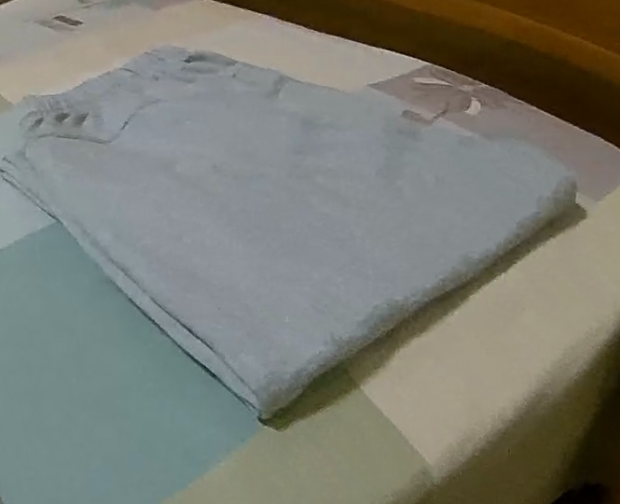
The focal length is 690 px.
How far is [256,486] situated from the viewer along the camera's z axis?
0.282 meters

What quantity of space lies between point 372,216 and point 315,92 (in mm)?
147

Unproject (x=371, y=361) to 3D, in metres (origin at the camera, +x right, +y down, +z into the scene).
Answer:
(0.031, 0.053, 0.338)

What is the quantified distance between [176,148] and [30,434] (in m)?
0.219

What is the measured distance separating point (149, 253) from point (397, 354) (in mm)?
140

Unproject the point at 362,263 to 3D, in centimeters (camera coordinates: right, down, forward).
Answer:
(2.7, 0.5, 35.8)

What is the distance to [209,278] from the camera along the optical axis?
34.6 cm

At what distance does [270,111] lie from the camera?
483 mm

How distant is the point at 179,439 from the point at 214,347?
45 mm

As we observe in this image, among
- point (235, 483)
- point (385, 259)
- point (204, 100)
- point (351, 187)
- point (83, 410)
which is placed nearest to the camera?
point (235, 483)

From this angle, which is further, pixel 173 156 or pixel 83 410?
pixel 173 156

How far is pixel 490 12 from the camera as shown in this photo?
1.811ft

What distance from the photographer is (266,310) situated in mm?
328

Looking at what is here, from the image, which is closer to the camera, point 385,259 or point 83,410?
point 83,410

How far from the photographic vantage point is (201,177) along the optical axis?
1.383 ft

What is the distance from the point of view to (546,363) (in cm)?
34.1

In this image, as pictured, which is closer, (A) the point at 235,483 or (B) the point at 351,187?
(A) the point at 235,483

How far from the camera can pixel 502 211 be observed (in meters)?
0.398

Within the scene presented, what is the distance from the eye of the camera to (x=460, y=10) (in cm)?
57.5

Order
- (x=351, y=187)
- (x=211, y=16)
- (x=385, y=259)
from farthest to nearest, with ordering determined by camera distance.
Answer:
(x=211, y=16), (x=351, y=187), (x=385, y=259)

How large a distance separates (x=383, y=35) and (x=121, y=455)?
0.509m

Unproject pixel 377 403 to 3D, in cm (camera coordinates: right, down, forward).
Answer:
(3.2, 6.9, 31.8)

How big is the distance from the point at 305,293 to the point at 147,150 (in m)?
0.177
